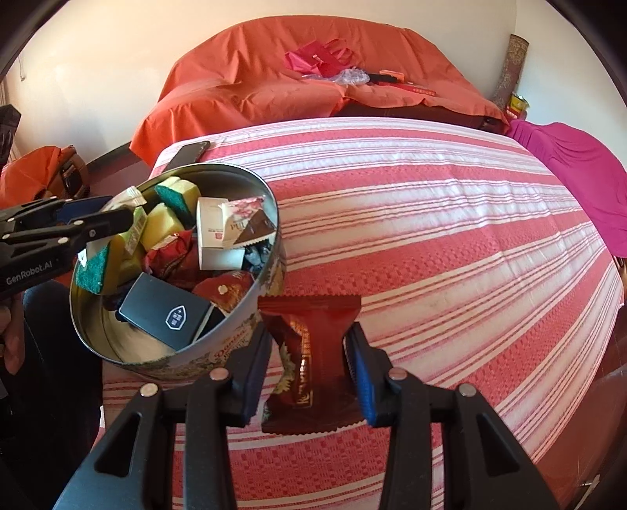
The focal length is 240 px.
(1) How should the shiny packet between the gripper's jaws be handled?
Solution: Hold it gently so that the wrapper doesn't burst and the contents aren't crushed.
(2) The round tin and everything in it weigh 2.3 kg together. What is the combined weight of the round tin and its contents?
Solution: 2.3 kg
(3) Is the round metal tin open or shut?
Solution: Open
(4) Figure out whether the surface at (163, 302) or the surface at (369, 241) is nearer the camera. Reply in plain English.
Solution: Pretty sure it's the surface at (163, 302).
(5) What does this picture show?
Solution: A gripper holds a dark red packet over a table with a striped cloth, next to a round tin of assorted small items, with a covered sofa behind.
